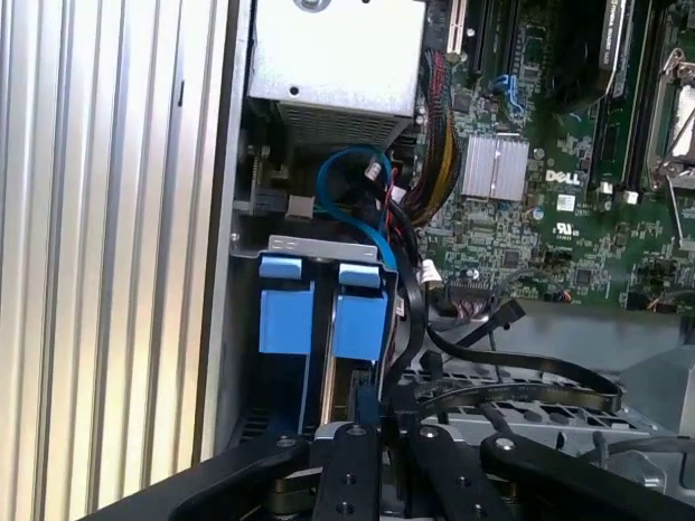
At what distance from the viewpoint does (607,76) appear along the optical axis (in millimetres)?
244

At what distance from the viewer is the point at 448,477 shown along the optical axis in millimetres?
91

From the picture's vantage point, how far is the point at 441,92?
0.24m

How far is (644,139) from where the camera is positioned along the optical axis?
0.32 m

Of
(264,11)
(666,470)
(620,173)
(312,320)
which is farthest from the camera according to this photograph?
(620,173)

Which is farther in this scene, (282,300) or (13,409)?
(13,409)

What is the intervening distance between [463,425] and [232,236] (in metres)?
0.18

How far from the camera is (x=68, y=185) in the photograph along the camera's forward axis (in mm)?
319

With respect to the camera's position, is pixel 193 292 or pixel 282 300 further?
pixel 193 292

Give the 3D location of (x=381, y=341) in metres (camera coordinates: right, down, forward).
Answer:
(0.014, 0.034, 0.183)

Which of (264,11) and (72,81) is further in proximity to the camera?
(72,81)

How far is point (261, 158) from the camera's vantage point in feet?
0.63

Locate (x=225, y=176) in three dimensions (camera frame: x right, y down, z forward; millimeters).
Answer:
(-45, -31, 162)

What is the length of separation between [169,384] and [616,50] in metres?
0.36

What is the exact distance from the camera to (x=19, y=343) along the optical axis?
0.33m

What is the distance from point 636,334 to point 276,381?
0.929 ft

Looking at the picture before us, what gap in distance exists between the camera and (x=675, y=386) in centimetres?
26.1

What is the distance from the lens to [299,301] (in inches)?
7.07

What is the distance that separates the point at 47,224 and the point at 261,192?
223 millimetres

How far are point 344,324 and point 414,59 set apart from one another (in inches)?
4.18

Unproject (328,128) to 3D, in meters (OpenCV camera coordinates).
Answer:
(-0.008, -0.058, 0.195)

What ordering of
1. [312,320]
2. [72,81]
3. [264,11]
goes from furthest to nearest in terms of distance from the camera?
[72,81]
[312,320]
[264,11]

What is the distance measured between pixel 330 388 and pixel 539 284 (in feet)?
0.68
